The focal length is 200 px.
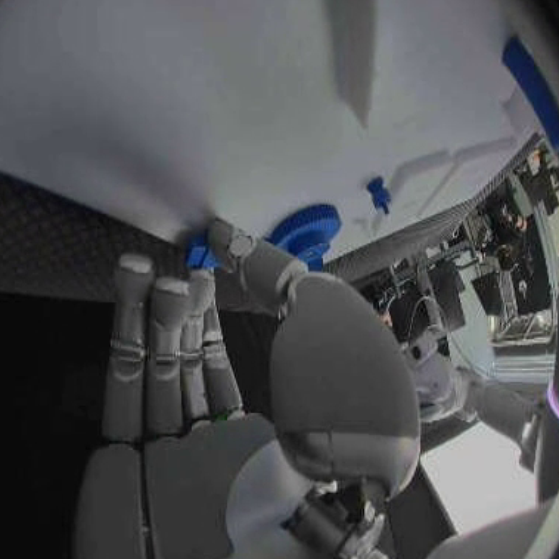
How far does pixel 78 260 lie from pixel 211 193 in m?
0.10

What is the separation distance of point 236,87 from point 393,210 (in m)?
0.18

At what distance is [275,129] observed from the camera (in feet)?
0.25

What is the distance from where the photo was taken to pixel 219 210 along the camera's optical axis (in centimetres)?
11.1

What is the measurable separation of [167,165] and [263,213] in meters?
0.07

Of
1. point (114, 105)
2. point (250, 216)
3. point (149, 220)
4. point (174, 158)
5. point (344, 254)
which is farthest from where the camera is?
point (344, 254)

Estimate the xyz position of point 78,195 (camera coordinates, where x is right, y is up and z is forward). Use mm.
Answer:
(-82, 32, 54)

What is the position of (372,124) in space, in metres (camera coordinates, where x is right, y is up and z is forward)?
(0.049, 0.063, 0.088)

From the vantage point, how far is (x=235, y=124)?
6.8 cm

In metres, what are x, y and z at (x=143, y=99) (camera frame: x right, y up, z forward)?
(-0.039, 0.047, 0.044)

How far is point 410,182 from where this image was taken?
137mm

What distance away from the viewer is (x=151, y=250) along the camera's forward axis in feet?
0.39

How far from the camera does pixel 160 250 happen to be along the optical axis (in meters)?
0.12

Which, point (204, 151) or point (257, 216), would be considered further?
point (257, 216)

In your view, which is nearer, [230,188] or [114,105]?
[114,105]

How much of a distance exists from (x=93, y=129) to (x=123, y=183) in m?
0.03

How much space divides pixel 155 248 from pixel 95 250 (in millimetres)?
42

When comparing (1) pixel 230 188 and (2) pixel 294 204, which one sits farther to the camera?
(2) pixel 294 204

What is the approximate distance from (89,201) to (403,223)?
334 millimetres

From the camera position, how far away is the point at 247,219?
0.427 feet

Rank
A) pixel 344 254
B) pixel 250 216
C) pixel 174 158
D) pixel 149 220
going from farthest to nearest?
pixel 344 254 → pixel 250 216 → pixel 149 220 → pixel 174 158

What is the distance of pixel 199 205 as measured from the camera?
10.0 cm

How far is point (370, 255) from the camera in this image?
408mm
